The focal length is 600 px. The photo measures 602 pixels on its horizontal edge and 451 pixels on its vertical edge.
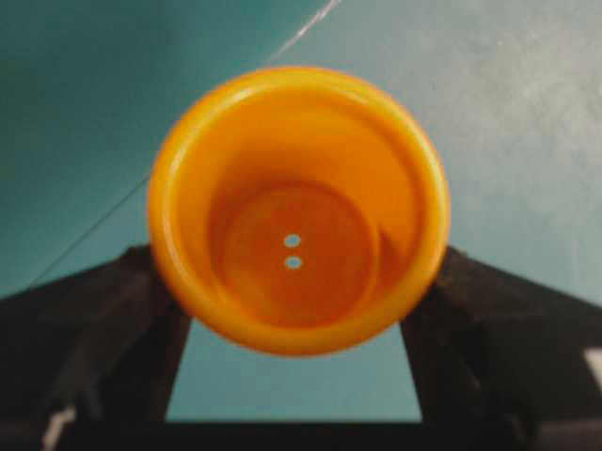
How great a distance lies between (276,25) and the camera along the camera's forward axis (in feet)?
1.090

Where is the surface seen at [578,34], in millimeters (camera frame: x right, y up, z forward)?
(167, 109, 346)

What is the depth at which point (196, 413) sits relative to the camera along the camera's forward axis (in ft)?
0.957

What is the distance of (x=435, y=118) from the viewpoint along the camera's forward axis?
32.9cm

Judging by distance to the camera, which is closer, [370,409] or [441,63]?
[370,409]

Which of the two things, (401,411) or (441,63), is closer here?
(401,411)

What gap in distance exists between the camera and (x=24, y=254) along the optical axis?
29.8 centimetres

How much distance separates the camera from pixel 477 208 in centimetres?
32.1

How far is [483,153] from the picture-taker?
1.074 feet

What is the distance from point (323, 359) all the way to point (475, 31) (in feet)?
0.668

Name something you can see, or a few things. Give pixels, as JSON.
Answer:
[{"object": "orange cup", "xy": [296, 209]}]

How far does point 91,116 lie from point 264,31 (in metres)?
0.105

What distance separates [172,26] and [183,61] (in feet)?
0.070

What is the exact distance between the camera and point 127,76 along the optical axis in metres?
0.319

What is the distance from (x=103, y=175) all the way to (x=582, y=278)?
25.7 centimetres

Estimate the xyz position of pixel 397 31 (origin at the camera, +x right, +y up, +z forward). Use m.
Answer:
(0.061, 0.108, 0.338)

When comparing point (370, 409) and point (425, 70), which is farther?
point (425, 70)

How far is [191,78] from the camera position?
1.056 feet
